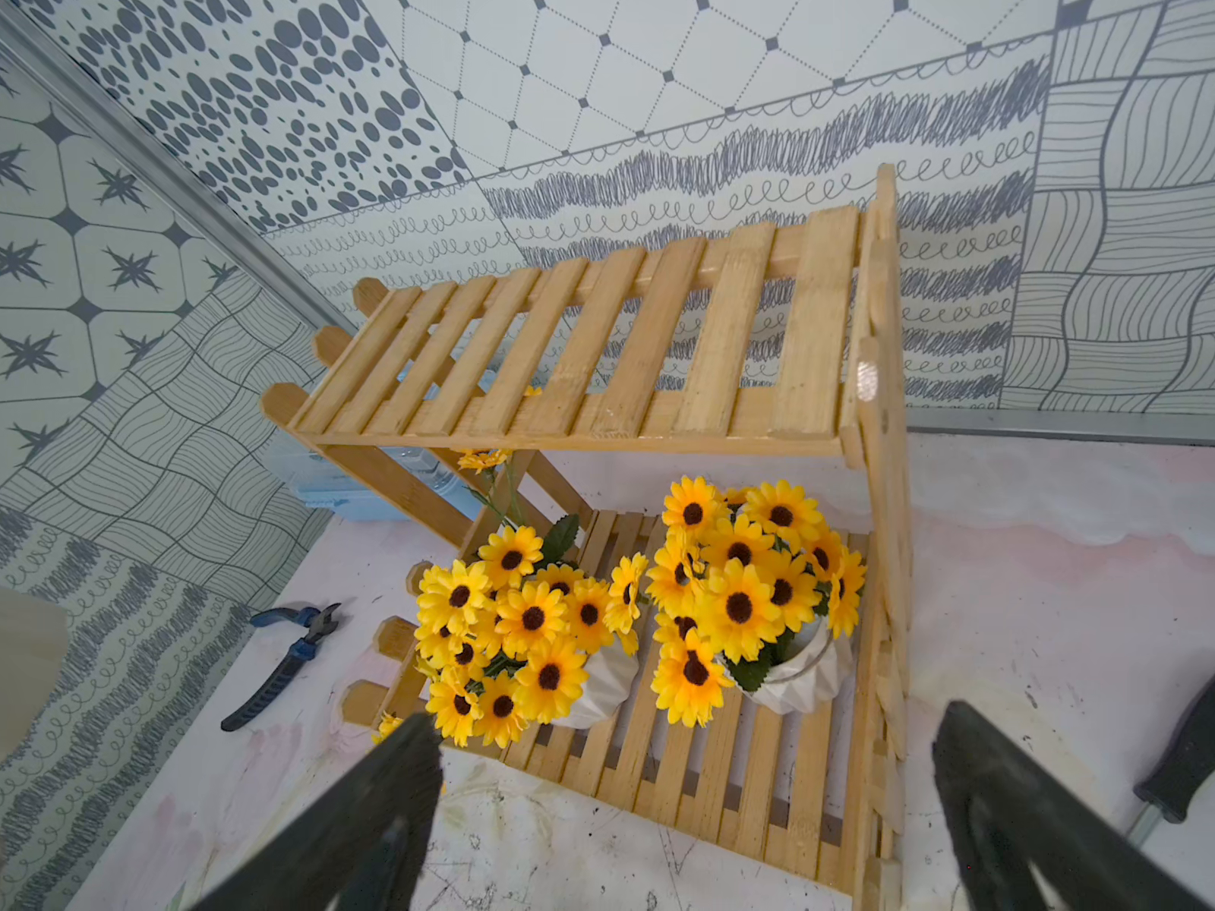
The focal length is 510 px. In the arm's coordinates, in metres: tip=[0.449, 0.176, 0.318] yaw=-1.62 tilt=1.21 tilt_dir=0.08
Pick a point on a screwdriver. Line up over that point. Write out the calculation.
Screwdriver: pixel (1197, 749)
Where the gripper would land: (843, 867)
Gap right in the picture ≈ 0.191 m
Gap up in the picture ≈ 0.042 m
Picture right, in the arm's axes = (cos(yaw), sin(yaw)) = (cos(-1.62), sin(-1.62)) = (-0.049, -0.999)
Picture up, in the arm's axes = (-sin(yaw), cos(yaw)) = (0.999, -0.049)
Move = gap right × picture right + gap up × picture up = 0.191 × (-0.049, -0.999) + 0.042 × (0.999, -0.049) = (0.033, -0.193) m
Target = tip + move = (0.449, 0.176) + (0.033, -0.193) = (0.482, -0.017) m
Length of the move = √(0.033² + (-0.193)²) = 0.196 m
Lined up before moving (within 0.02 m)? 0.196 ≥ 0.02, so no
